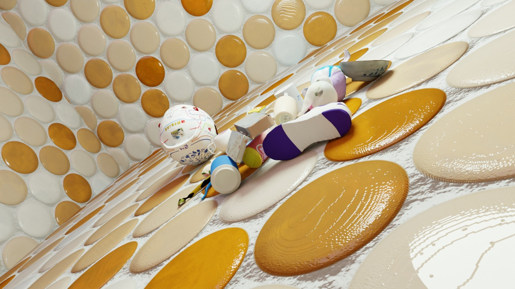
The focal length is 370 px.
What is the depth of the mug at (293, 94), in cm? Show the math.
Endpoints: (282, 87), (298, 112)
Real size: about 10.8 cm
Apparent size = sqrt((298 - 282)^2 + (112 - 87)^2) = 30 px
Distance = focal length * real size / apparent size = 370 * 10.8 / 30 = 133.2 cm
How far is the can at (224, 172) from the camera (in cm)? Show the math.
Endpoints: (225, 155), (225, 194)
Real size: about 10.7 cm
Apparent size = 194 - 155 = 39 px
Distance = focal length * real size / apparent size = 370 * 10.7 / 39 = 101.5 cm
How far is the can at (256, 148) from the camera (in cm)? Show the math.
Endpoints: (270, 128), (248, 167)
Real size: about 12.8 cm
Apparent size = sqrt((270 - 248)^2 + (167 - 128)^2) = 45 px
Distance = focal length * real size / apparent size = 370 * 12.8 / 45 = 105.2 cm
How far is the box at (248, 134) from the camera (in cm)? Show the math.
Endpoints: (264, 113), (228, 156)
Real size: about 15.3 cm
Apparent size = sqrt((264 - 228)^2 + (156 - 113)^2) = 56 px
Distance = focal length * real size / apparent size = 370 * 15.3 / 56 = 101.1 cm
